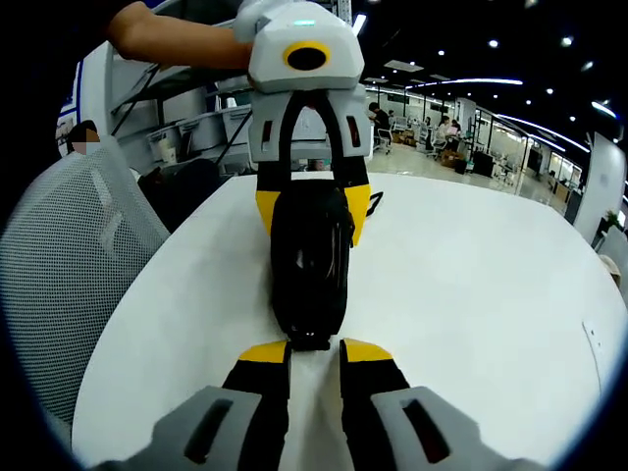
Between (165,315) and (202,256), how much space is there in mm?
82

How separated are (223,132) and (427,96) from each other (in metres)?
6.131

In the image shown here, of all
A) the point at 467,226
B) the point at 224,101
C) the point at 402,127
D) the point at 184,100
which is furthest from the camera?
the point at 402,127

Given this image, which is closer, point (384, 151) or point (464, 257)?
point (464, 257)

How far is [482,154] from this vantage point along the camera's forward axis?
3267mm

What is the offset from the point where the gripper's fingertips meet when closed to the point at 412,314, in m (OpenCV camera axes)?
(0.070, -0.006, 0.018)

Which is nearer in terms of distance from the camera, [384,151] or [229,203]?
[229,203]

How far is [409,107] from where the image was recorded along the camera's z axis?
459.1 cm

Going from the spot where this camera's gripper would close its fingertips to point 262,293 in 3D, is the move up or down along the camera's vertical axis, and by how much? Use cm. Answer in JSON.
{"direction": "up", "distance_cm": 1.9}

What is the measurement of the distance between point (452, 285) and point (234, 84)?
2349mm

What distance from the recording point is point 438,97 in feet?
13.788

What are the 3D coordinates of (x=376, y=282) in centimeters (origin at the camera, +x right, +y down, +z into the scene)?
(5.1, 3.4, 17.4)

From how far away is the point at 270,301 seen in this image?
158 millimetres

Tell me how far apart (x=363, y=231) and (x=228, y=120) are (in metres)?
1.138

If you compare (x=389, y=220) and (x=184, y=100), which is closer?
(x=389, y=220)

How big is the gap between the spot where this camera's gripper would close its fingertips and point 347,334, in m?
0.019

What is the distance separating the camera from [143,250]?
0.683ft

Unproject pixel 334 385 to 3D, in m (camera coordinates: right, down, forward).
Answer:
(0.010, 0.086, 0.104)

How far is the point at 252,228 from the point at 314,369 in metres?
0.184

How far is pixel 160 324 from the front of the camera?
0.128m

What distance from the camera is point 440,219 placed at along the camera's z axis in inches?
10.47

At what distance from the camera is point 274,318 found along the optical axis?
0.145 m

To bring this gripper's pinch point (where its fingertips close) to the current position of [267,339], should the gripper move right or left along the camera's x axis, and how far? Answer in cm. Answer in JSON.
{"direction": "left", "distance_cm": 3.9}

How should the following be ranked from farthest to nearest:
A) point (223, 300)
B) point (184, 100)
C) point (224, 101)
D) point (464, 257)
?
point (224, 101), point (184, 100), point (464, 257), point (223, 300)

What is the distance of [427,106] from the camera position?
4.410 meters

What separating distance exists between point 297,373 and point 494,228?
0.350 metres

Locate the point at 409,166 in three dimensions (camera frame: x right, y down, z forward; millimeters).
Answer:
(1689, -1407, 3372)
